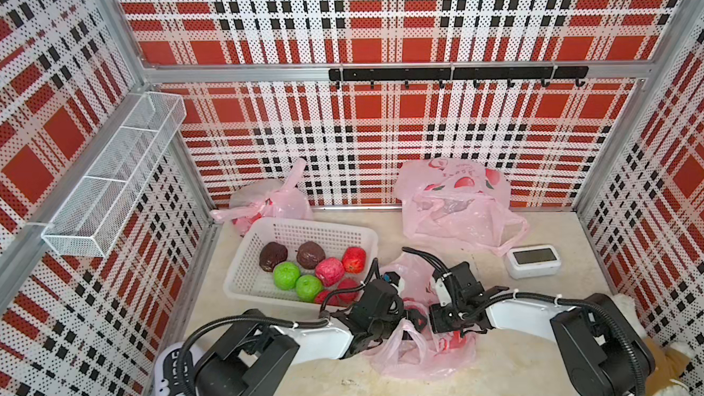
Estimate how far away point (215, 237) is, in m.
1.191
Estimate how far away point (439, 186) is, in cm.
102.9
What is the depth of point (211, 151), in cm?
110.6
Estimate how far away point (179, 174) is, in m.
1.108
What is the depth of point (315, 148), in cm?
111.7
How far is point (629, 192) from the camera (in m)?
1.043
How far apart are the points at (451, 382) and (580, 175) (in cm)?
75.2
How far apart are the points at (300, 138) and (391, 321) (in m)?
0.587
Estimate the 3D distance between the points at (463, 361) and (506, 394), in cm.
13.2
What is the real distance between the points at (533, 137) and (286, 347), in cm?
91.7
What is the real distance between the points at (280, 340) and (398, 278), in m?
0.414
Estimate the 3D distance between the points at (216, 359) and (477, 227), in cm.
83.6
